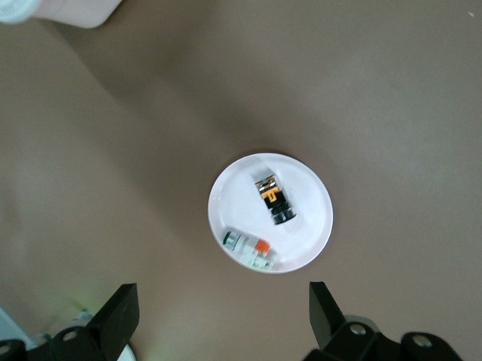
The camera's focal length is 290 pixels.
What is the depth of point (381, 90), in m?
0.37
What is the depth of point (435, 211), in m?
0.38
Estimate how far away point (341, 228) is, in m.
0.42
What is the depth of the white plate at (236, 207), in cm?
43.3
